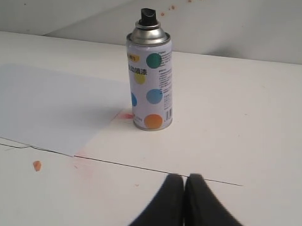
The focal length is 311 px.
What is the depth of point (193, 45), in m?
0.719
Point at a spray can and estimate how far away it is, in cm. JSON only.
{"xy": [149, 81], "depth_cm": 41.7}
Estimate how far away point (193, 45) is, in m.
0.718
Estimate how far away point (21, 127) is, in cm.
46.7
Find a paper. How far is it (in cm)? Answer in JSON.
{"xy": [48, 107], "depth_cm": 51.5}
